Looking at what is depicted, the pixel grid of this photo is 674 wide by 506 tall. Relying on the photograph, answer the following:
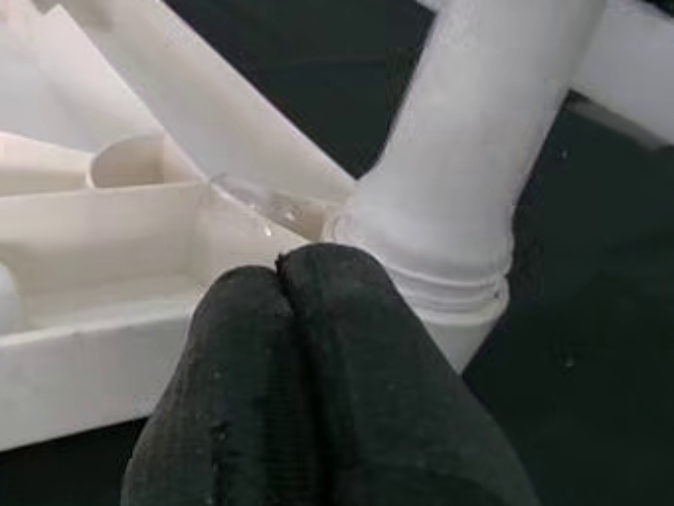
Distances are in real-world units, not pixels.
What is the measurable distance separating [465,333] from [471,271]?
2.0cm

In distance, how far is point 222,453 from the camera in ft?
0.210

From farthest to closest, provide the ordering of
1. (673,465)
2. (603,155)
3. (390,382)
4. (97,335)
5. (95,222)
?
(603,155) → (673,465) → (95,222) → (97,335) → (390,382)

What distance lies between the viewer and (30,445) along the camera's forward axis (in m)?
0.210

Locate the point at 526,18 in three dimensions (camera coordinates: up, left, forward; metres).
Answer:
(0.057, -0.046, 0.199)

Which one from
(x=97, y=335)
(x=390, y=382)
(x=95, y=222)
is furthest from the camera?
(x=95, y=222)

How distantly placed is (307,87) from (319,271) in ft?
1.261

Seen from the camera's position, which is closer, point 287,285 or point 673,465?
point 287,285

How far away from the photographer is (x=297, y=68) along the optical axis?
478 mm

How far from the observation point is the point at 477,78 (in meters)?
0.210

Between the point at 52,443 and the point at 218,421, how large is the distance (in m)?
0.165

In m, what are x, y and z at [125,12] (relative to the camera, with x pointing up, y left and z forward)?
(0.123, 0.107, 0.398)

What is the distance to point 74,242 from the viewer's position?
0.235m

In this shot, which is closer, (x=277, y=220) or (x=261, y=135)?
(x=277, y=220)

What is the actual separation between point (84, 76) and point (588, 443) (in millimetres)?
239

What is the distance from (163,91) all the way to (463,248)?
0.193 meters

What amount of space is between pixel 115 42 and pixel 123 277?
0.189 m

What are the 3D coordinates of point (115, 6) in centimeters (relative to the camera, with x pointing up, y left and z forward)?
(12.7, 11.4, 40.3)

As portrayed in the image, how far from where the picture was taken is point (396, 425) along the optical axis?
66 millimetres

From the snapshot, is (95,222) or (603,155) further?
(603,155)

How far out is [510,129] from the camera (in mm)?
216

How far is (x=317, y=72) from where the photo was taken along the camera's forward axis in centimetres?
48.2

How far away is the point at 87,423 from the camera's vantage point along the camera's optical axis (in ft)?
0.684
